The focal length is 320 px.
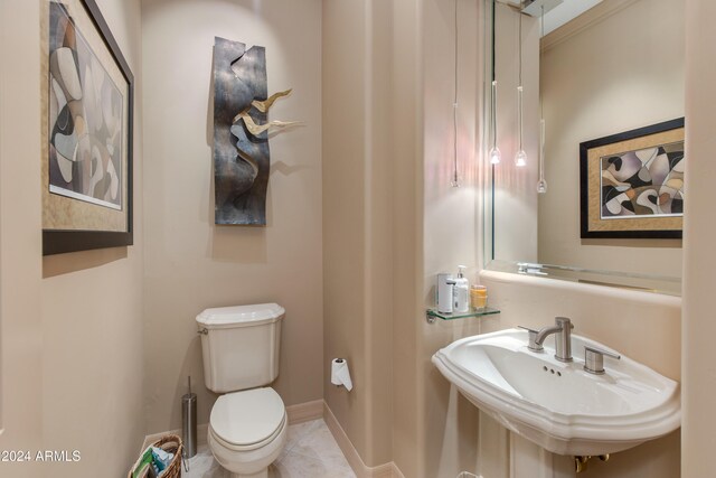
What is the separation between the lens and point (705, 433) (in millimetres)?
604

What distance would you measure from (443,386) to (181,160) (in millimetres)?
1887

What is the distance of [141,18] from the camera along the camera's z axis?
1803mm

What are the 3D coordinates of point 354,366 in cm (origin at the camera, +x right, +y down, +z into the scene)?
(-2, 67, 167)

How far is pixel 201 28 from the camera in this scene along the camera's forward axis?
1931mm

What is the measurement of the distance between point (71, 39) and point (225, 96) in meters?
1.12

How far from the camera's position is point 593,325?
41.4 inches

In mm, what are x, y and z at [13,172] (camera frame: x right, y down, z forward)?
(-546, -105, 503)

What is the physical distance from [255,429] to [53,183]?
3.99 ft

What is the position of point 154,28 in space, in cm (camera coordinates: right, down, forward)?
(-118, -122, 184)

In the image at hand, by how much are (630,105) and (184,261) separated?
2.20 meters

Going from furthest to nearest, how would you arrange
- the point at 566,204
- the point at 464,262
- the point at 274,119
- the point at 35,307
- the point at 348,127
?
the point at 274,119
the point at 348,127
the point at 464,262
the point at 566,204
the point at 35,307

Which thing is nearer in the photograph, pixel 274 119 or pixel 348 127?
pixel 348 127

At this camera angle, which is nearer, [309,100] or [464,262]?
[464,262]

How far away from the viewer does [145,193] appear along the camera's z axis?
1.84m

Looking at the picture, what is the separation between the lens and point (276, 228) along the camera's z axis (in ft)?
6.91

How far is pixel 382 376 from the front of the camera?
1.56 meters

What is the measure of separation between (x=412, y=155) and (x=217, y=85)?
4.31ft

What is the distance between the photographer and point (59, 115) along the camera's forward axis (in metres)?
0.82

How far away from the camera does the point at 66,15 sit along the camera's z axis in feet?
2.75

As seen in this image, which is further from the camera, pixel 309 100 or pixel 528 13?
pixel 309 100

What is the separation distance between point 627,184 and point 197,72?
2.22 m

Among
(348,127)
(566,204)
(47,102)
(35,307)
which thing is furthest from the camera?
(348,127)
